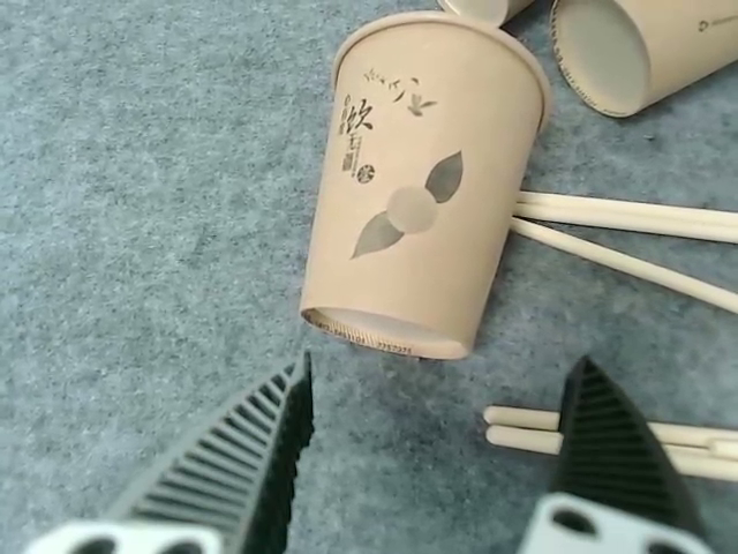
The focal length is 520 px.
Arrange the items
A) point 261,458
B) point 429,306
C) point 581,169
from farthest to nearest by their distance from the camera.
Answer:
point 581,169
point 429,306
point 261,458

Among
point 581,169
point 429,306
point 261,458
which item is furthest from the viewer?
point 581,169

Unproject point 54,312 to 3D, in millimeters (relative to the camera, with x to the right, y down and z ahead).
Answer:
(-103, 14, 179)

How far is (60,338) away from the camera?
176 mm

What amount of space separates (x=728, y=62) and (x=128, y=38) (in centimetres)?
22.8

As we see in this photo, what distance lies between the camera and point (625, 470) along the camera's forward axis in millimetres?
86

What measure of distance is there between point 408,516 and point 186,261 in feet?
0.358

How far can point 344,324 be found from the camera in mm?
156

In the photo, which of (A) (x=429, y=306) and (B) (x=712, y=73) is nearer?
(A) (x=429, y=306)

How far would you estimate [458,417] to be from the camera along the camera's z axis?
152 mm

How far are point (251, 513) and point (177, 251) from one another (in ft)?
0.406

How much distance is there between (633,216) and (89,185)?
0.191 meters

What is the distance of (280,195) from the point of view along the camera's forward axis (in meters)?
0.190

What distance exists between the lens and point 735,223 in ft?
0.524

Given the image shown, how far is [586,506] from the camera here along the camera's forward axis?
75 millimetres

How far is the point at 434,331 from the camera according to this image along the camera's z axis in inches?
5.05

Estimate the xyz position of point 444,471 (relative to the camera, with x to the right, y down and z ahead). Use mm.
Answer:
(25, 56, 148)

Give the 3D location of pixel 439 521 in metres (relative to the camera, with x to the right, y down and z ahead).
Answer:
(0.023, 0.068, 0.143)

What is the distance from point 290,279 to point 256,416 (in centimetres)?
7.9

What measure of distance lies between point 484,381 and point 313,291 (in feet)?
0.195

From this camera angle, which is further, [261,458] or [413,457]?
[413,457]

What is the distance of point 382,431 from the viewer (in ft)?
0.503

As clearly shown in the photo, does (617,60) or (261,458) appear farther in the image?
(617,60)
